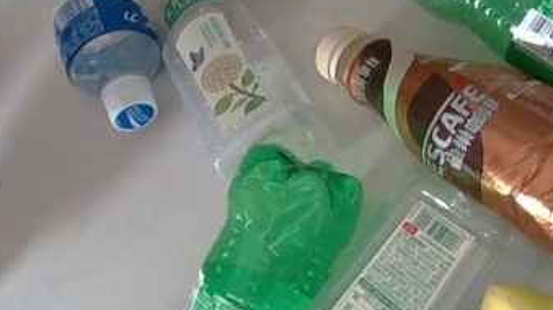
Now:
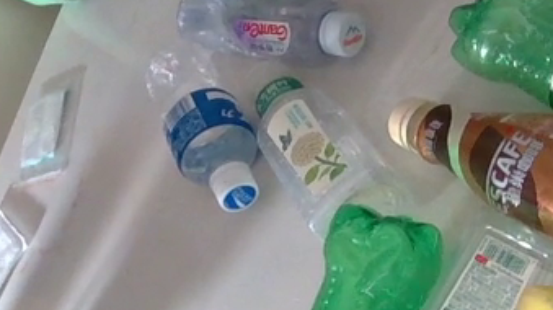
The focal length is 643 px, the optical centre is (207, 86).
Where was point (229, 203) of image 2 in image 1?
[122, 121]
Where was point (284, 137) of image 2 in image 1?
[195, 56]
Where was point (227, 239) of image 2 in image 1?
[116, 161]
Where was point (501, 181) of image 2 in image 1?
[443, 140]
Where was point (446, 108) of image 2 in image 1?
[385, 44]
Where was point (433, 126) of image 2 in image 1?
[369, 63]
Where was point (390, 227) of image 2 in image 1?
[310, 177]
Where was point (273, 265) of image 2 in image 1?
[165, 194]
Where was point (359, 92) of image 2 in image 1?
[285, 10]
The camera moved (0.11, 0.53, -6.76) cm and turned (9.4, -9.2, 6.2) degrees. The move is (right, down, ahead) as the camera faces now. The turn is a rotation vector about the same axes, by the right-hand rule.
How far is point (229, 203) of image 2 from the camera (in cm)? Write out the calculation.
Match in image 1: (122, 121)
Lens distortion: small
Without the rotation = (122, 121) rotated by (-9.4, 9.2, -6.2) degrees = (235, 232)
Shift in y = 232 − 203 = 29 px
Pixels from centre = 232 − 86 = 146 px
Depth = (focal length × move down − pixels from centre × move ahead) / shift = (643 × 0.53 − 146 × (-6.76)) / 29 = (340.79 − (-986.96)) / 29 = 1327.75 / 29 = 45.8 cm
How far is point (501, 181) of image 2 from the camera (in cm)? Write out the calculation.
Match in image 1: (443, 140)
Lens distortion: small
Without the rotation = (443, 140) rotated by (-9.4, 9.2, -6.2) degrees = (588, 222)
Shift in x = 588 − 501 = 87 px
Pixels from centre = 588 − 207 = 381 px
Depth = (focal length × move right − pixels from centre × move ahead) / shift = (643 × 0.11 − 381 × (-6.76)) / 87 = (70.73 − (-2575.56)) / 87 = 2646.29 / 87 = 30.4 cm
